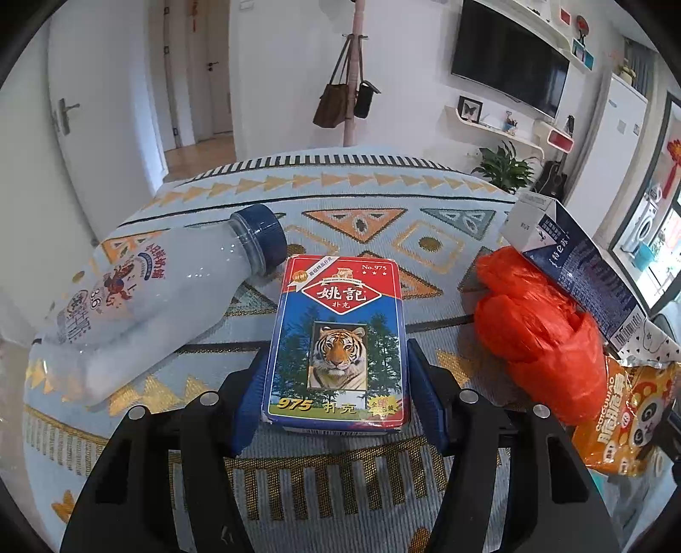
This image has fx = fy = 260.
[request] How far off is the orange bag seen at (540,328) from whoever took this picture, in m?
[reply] 0.095 m.
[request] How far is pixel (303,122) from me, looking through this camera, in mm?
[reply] 1391 mm.
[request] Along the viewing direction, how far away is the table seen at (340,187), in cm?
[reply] 22.8 cm.
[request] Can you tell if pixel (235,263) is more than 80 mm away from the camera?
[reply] Yes.
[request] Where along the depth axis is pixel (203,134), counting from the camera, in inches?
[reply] 94.3 in.
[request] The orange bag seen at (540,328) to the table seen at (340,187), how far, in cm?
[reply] 19.5 cm.
